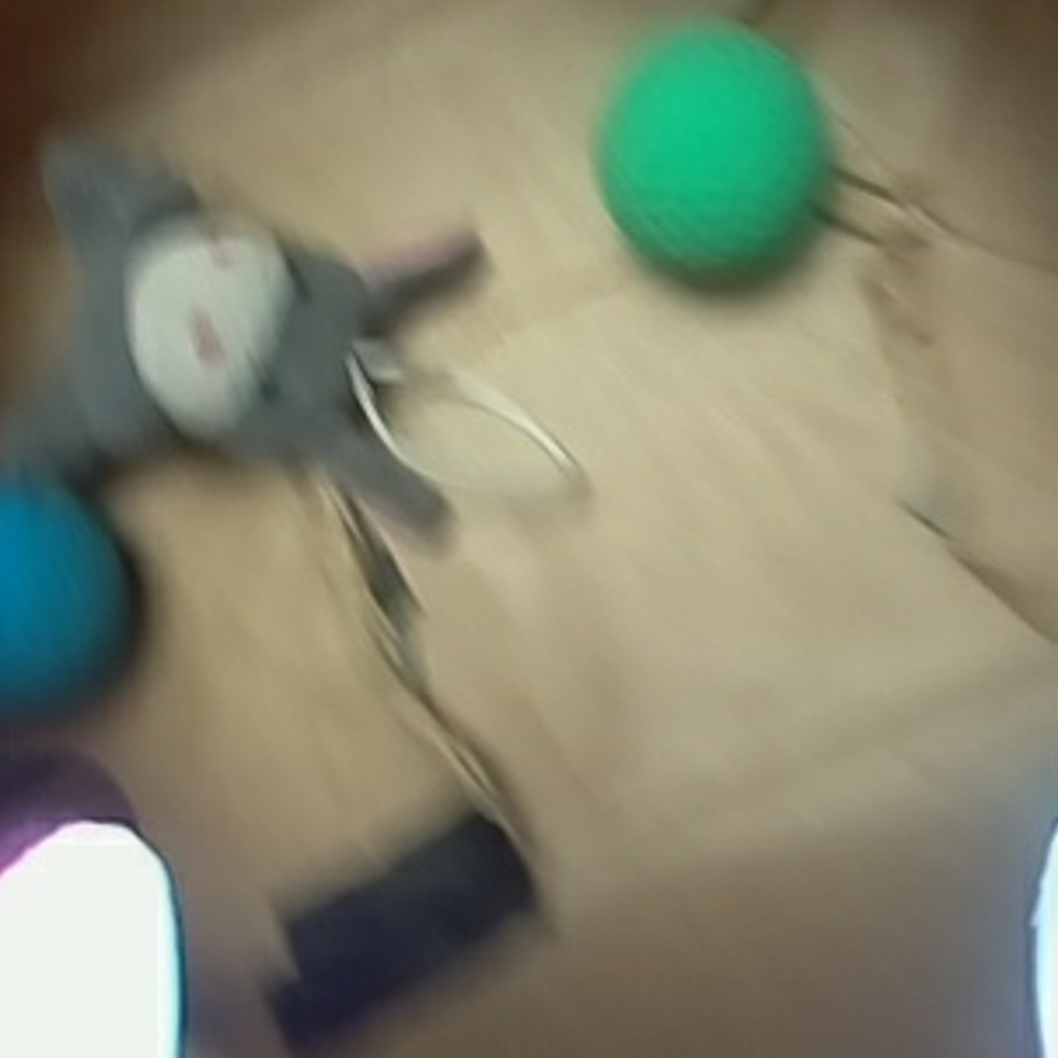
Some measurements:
Seen from the camera, the green ball located at 717,134 lies at a depth of 190 mm.
The real-world width of the green ball located at 717,134 is close to 39 mm.
